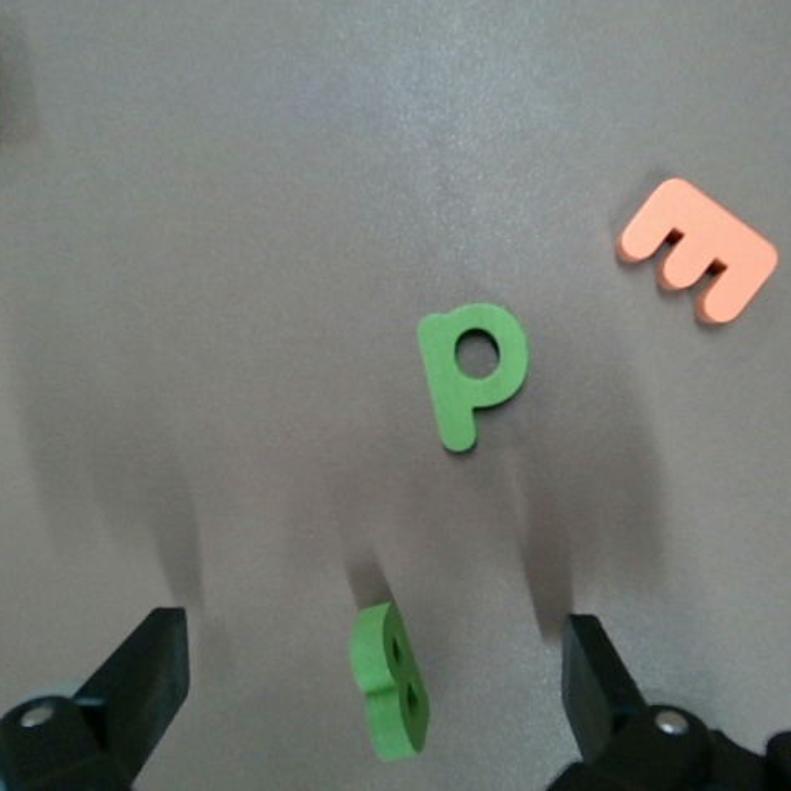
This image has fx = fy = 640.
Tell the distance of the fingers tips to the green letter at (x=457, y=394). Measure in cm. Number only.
6.9
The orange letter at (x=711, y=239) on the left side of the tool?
nope
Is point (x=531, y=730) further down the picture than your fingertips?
yep
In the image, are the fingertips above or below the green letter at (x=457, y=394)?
below
